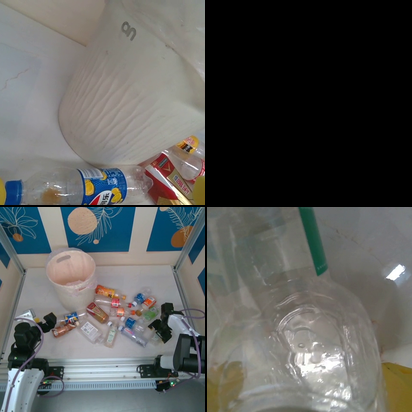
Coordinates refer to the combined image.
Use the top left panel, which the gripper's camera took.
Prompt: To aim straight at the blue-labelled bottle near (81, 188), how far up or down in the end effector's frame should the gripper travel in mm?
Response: Target offset 129 mm down.

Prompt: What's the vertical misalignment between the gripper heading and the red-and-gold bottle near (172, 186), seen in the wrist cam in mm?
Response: 188 mm down.

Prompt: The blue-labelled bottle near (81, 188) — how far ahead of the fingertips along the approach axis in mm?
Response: 120 mm along the approach axis.

